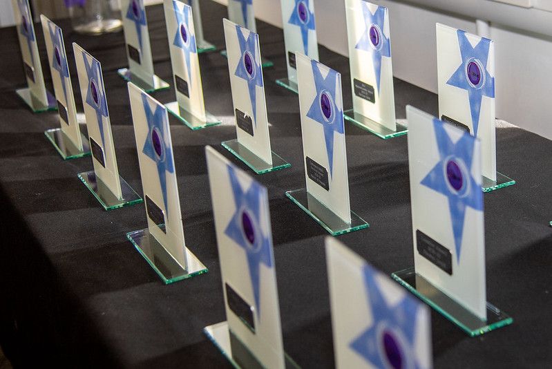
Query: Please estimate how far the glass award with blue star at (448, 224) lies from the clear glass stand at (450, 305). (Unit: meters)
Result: Approximately 0.078 m.
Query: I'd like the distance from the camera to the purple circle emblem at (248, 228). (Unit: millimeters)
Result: Approximately 1058 mm.
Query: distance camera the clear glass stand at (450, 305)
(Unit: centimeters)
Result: Approximately 117.4 cm.
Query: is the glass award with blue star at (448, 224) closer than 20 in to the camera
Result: No.
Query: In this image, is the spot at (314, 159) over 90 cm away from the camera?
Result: Yes.
